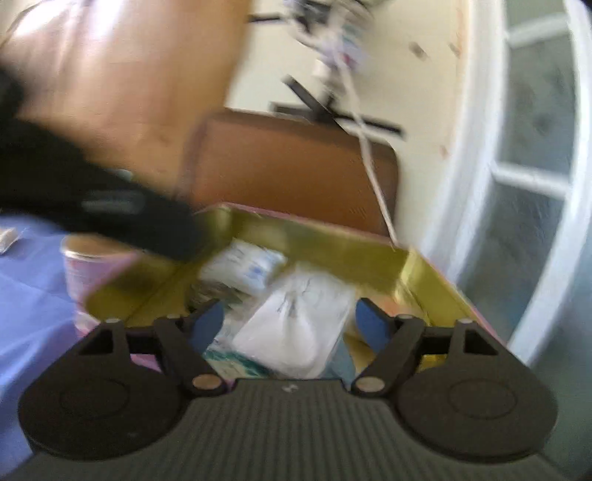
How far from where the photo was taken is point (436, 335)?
76 millimetres

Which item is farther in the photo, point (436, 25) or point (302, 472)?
point (436, 25)

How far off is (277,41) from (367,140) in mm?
241

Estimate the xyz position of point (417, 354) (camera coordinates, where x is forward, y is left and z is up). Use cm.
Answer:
(7.2, -4.0, -3.6)

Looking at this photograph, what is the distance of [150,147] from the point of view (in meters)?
0.441

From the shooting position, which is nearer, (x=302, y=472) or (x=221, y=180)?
(x=302, y=472)

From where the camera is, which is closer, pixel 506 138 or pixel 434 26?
pixel 506 138

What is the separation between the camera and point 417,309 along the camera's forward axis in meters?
0.301

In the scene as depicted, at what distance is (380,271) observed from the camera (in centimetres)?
42.1

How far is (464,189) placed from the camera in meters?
0.428

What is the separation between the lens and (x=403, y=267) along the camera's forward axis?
392 mm

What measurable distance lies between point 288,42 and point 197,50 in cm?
16.1

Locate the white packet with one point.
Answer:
(296, 326)

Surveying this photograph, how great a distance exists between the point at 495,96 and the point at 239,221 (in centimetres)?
50.9

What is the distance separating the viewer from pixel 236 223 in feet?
1.366

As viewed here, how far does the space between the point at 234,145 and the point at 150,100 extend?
191 millimetres

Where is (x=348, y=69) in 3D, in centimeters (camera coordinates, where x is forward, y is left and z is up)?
(36.7, -9.6, 26.4)

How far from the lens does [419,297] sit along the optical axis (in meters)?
0.319
